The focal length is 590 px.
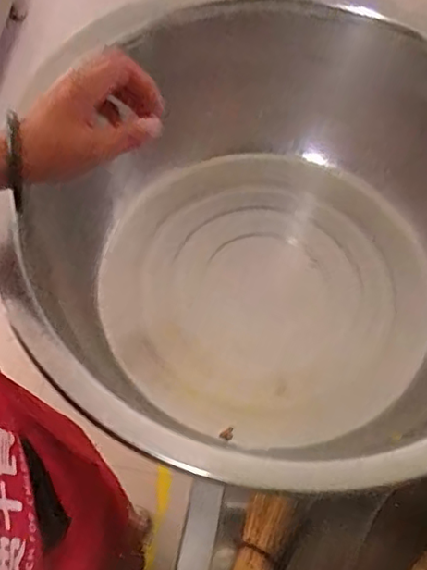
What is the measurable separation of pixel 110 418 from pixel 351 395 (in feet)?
1.052

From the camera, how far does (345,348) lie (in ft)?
2.348

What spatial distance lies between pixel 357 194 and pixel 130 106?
0.393 metres

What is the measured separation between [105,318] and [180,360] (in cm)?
10.5

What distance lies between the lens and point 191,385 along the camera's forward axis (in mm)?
686

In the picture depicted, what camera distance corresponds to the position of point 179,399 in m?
0.679

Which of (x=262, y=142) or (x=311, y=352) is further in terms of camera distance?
(x=262, y=142)

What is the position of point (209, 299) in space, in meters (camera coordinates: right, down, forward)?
(-0.006, 0.023, 0.758)

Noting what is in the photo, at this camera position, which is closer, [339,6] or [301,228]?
[339,6]

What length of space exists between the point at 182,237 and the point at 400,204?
0.280 meters

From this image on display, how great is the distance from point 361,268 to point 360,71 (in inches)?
8.88

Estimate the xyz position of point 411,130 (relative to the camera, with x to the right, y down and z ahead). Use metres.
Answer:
(0.238, -0.176, 0.785)

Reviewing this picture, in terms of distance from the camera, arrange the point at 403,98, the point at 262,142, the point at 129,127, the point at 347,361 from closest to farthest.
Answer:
the point at 129,127
the point at 347,361
the point at 403,98
the point at 262,142

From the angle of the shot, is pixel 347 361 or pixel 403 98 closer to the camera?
pixel 347 361

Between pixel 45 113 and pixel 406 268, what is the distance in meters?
0.482

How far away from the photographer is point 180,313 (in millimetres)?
740

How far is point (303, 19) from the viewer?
2.547 feet

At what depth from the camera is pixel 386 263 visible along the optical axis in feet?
2.560

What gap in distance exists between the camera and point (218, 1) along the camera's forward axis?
2.439ft

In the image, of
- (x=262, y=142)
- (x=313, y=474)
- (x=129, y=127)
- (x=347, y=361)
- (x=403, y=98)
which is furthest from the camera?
(x=262, y=142)

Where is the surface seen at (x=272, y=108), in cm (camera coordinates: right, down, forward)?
(7.5, -21.9, 85.4)

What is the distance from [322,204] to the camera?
824mm

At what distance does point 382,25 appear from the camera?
0.738m
